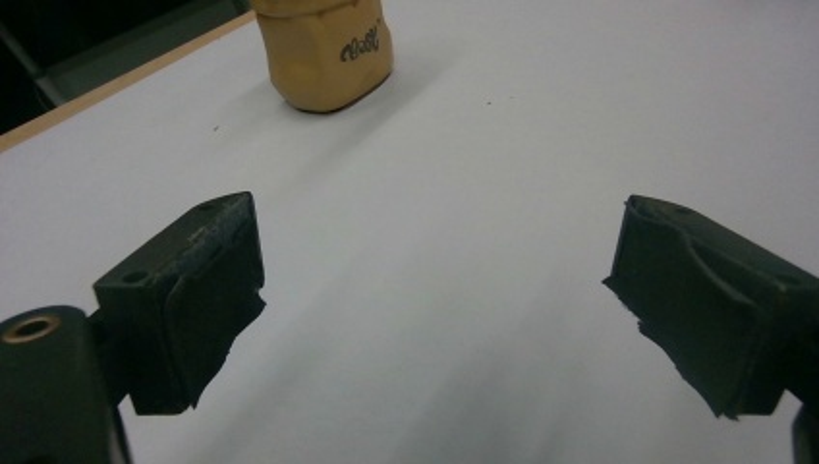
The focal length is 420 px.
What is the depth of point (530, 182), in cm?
19.7
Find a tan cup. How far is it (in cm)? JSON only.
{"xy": [329, 53], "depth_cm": 24.3}
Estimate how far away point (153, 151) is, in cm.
27.4
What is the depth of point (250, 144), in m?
0.261
